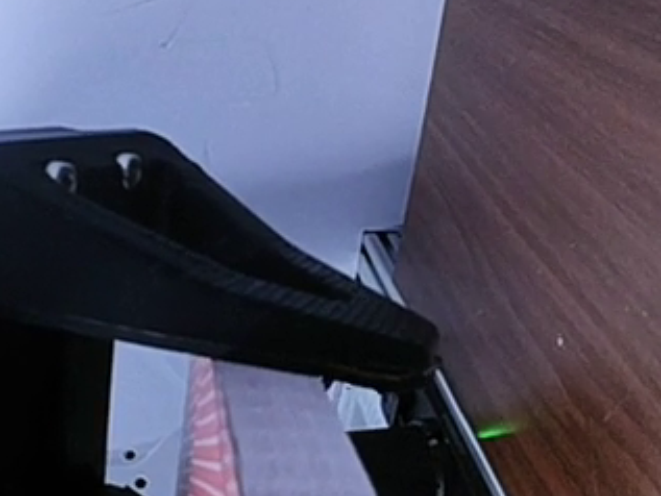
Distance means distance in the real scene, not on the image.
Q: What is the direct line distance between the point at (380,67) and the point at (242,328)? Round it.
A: I get 0.43 m.
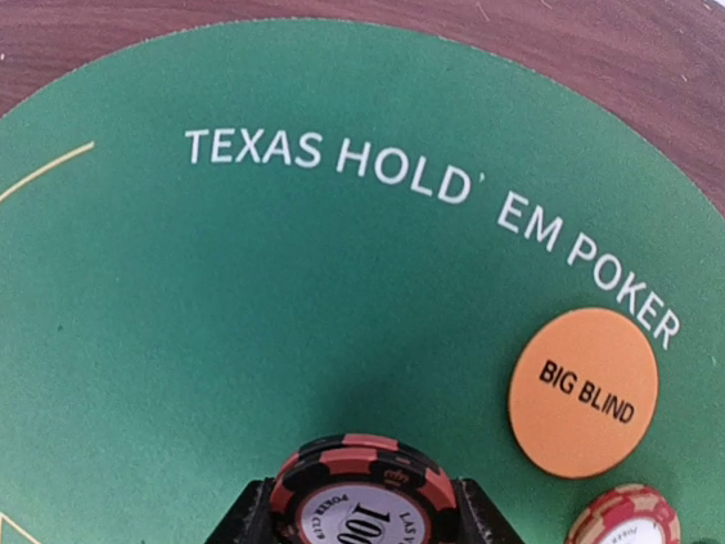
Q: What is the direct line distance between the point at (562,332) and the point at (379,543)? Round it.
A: I get 0.07 m.
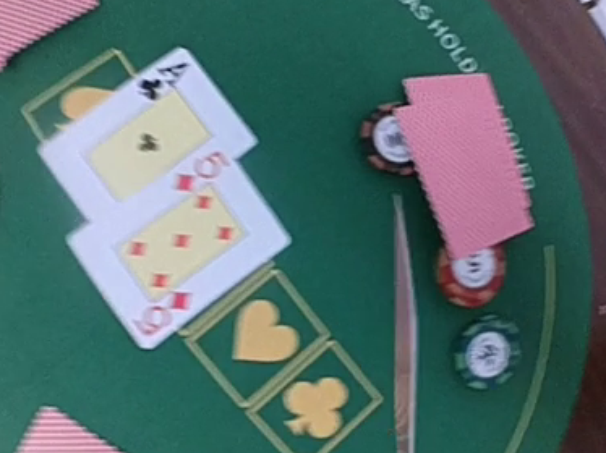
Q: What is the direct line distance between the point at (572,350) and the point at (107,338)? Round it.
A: I get 0.27 m.
